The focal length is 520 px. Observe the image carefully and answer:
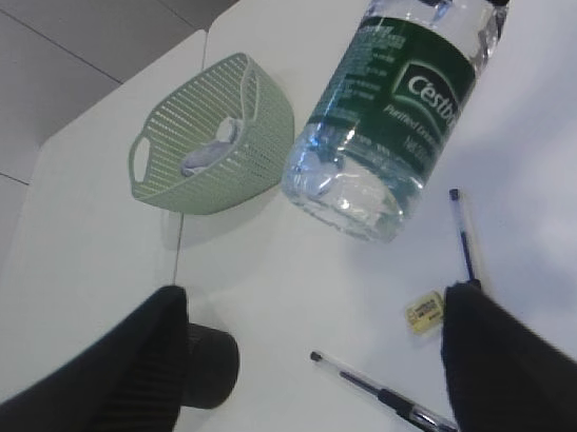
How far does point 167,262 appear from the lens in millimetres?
715

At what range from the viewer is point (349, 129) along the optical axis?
21.1 cm

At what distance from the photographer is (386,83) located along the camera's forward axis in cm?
21.3

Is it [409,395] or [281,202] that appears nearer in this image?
[409,395]

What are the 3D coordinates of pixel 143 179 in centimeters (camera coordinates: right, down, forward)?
(-18.7, -4.8, 67.8)

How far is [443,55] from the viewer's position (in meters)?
0.214

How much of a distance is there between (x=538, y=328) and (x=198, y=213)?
43.2 centimetres

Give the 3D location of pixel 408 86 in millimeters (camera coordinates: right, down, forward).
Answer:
(50, -54, 212)

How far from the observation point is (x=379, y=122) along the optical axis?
210mm

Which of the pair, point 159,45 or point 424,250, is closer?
point 424,250

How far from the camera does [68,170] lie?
1.082m

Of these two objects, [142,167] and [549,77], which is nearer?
[549,77]

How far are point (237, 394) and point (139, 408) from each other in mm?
472

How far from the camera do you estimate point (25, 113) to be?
4.081ft

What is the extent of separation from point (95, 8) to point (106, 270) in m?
0.991

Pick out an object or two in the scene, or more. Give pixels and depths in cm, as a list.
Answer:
- light green basket (229,177): 58.0 cm
- pens (389,397): 41.9 cm
- pen holder (211,368): 53.4 cm
- eraser (423,312): 42.1 cm

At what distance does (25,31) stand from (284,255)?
1.090 meters

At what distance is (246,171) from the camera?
0.579m
